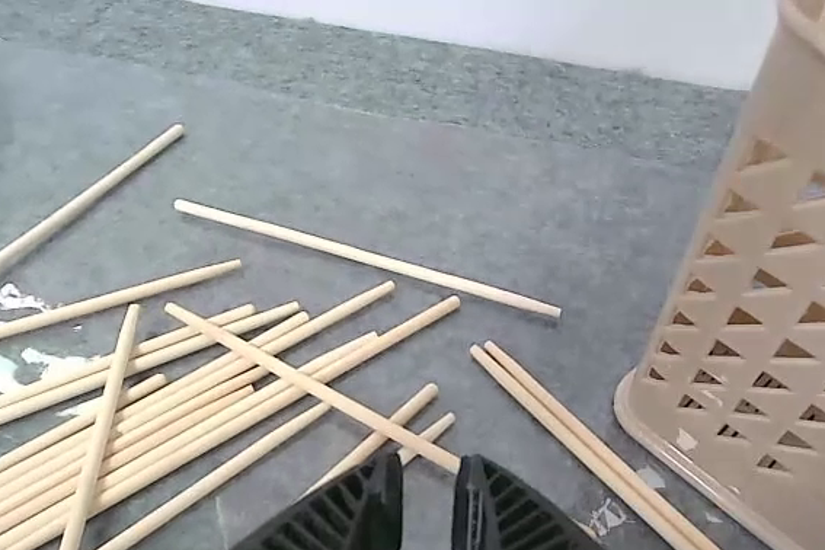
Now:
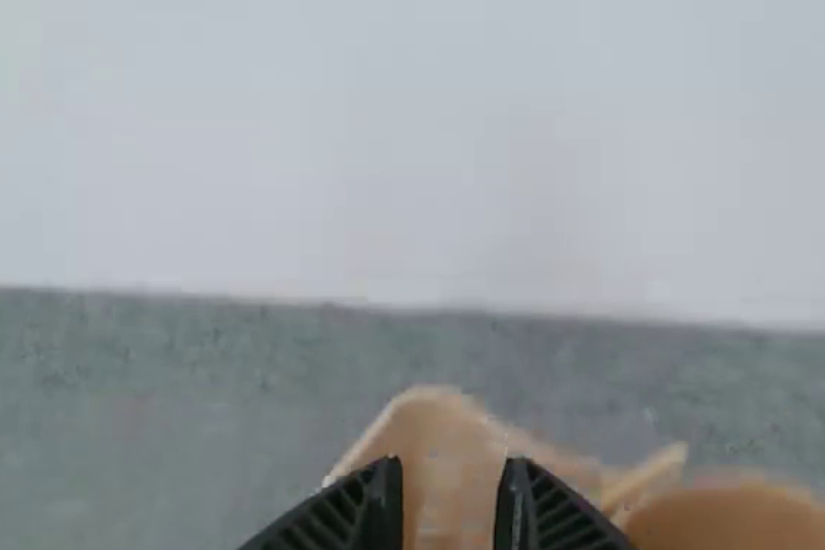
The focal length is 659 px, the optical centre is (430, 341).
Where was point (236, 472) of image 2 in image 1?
[536, 195]
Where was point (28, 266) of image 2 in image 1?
out of view
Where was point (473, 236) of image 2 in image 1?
out of view
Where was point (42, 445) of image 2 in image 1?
[350, 143]
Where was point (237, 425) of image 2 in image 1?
[539, 156]
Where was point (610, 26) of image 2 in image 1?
out of view
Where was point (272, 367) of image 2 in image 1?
[578, 112]
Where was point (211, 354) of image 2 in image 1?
[515, 92]
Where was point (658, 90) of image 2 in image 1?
out of view
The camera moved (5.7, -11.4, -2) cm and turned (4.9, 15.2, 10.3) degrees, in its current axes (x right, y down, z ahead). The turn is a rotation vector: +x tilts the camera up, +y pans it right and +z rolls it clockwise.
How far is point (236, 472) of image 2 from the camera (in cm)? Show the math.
Same point in image 1: (536, 195)
Lens distortion: small
Corrected for the turn = (536, 195) rotated by (-4.9, -15.2, -10.3) degrees = (338, 253)
Disparity in y = 253 - 472 = -219 px
Pixels from centre = 253 - 341 = -88 px
Depth = (focal length * move down - pixels from centre * move ahead) / disparity = (659 * (-11.4) - (-88) * (-2)) / (-219) = (-7512.6 - 176) / (-219) = -7688.6 / (-219) = 35.1 cm
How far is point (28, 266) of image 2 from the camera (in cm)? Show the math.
Same point in image 1: out of view, so can't triangulate
Depth by eye ~ 43.0 cm
